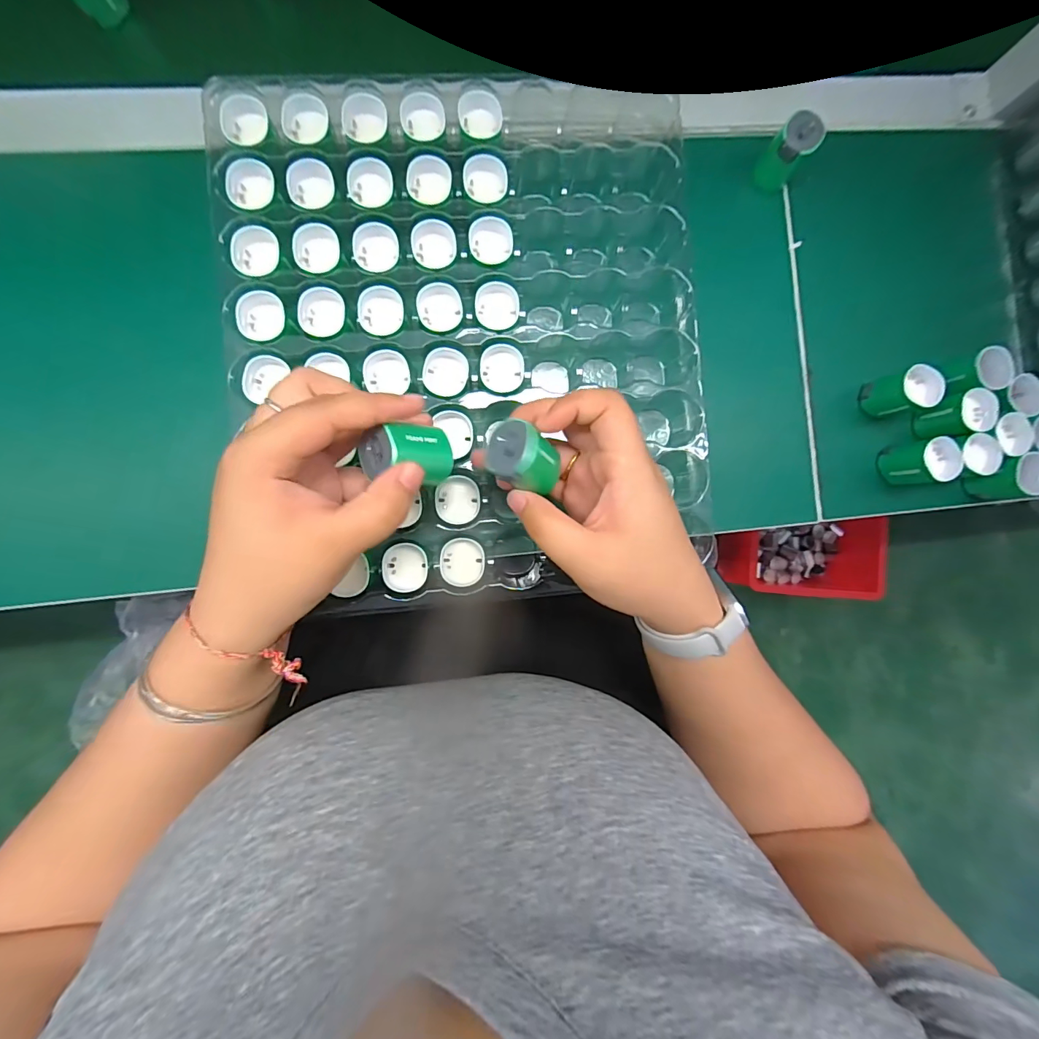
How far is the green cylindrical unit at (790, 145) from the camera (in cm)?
31.2
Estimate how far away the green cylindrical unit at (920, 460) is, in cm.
32.0
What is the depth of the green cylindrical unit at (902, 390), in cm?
31.7
